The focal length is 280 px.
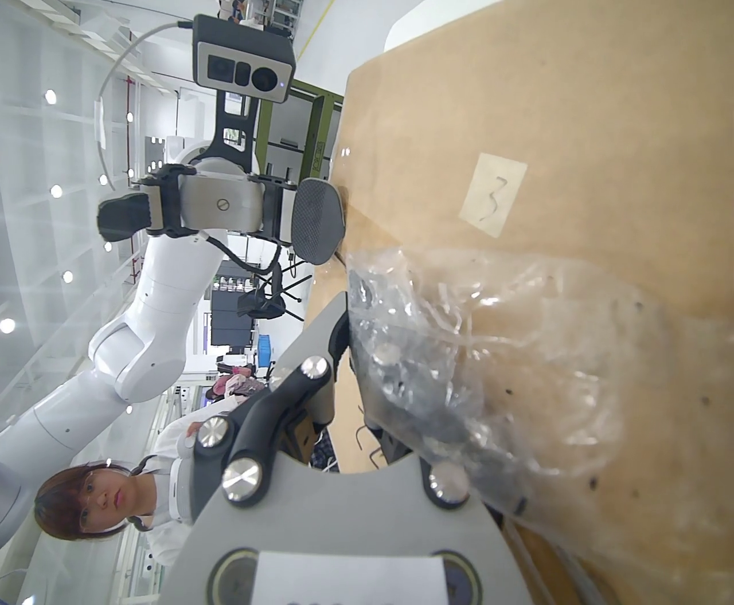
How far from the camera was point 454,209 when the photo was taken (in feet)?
0.298

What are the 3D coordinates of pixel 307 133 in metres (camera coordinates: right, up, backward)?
(-0.304, 1.009, -1.690)

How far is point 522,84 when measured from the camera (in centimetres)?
6.7

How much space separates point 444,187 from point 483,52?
1.63 inches

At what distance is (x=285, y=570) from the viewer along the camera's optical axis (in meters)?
0.045

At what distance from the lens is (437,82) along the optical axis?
9.8 cm

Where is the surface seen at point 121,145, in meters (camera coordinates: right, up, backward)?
(-4.629, 2.946, -5.139)

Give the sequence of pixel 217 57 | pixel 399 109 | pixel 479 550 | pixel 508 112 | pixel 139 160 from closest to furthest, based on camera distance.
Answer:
pixel 479 550
pixel 508 112
pixel 399 109
pixel 217 57
pixel 139 160

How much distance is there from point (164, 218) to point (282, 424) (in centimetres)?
16.9

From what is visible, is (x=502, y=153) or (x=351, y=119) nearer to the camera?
(x=502, y=153)

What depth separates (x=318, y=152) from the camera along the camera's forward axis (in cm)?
154.5

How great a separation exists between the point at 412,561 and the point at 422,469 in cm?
1.7

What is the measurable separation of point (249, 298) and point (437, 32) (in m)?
3.098

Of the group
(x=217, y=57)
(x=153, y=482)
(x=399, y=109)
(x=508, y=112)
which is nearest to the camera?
(x=508, y=112)

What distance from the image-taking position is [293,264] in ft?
11.133

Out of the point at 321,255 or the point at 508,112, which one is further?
the point at 321,255

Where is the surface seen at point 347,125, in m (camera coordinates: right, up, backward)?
(-0.006, 0.113, -0.180)

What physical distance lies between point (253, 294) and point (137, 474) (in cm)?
234.3

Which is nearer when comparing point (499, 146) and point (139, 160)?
point (499, 146)

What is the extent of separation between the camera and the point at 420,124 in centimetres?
10.9

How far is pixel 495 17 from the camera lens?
0.238ft

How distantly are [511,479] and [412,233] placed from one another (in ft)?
0.286

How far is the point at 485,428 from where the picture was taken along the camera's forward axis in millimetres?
68
